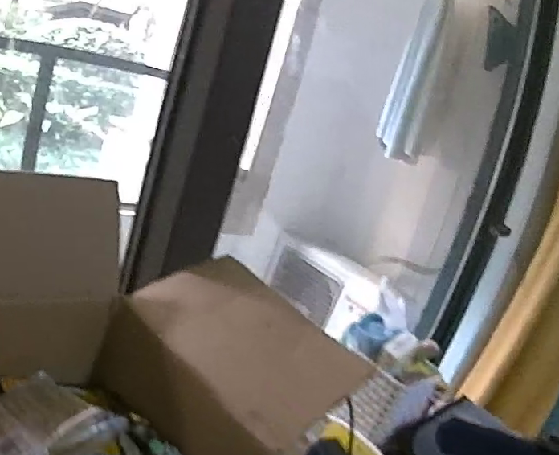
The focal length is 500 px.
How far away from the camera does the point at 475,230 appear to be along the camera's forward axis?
3.564 ft

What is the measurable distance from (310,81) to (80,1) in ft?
3.75

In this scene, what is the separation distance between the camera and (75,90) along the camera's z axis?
178.8 centimetres

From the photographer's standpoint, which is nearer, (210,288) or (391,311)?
(210,288)

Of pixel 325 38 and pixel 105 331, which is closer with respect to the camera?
pixel 105 331

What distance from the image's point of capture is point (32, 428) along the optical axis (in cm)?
28.1

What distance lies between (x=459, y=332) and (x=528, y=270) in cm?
28.9

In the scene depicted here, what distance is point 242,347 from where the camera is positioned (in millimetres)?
390

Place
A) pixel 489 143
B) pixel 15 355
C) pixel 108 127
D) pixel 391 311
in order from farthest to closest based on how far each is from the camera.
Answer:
1. pixel 108 127
2. pixel 489 143
3. pixel 391 311
4. pixel 15 355

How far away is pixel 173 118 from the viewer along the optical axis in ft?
1.57

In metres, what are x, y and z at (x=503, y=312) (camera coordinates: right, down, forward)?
(0.507, 0.158, 1.003)

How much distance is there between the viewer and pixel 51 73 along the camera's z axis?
169.2 centimetres

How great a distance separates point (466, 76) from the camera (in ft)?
5.67

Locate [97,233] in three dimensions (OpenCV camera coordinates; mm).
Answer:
(-168, 3, 437)

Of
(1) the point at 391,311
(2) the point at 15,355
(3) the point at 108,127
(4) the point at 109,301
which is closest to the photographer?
(2) the point at 15,355

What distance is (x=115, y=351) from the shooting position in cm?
43.9

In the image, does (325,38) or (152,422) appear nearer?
(152,422)

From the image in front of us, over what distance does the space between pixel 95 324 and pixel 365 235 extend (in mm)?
2072

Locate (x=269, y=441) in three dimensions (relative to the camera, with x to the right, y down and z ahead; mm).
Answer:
(-2, 142, 311)

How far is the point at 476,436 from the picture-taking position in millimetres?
206

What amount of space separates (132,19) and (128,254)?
5.452ft

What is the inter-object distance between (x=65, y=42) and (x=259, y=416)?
5.911 ft

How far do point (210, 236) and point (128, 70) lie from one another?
5.418ft
